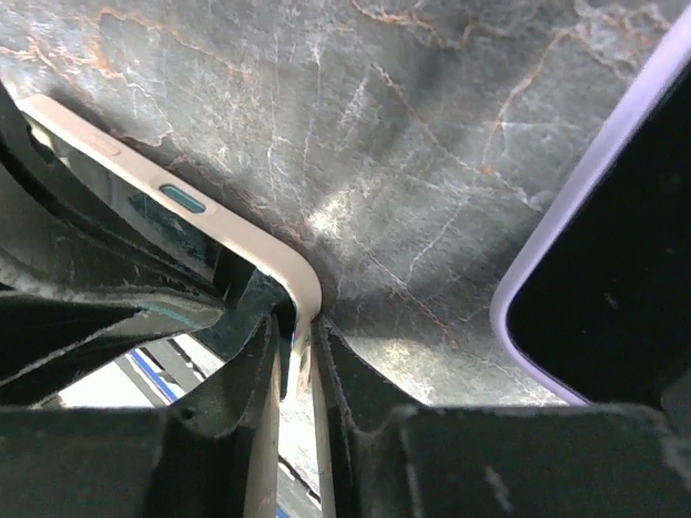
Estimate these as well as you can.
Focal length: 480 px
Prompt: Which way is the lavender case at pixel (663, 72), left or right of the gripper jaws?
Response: Right.

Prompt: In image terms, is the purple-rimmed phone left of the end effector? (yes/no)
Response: No.

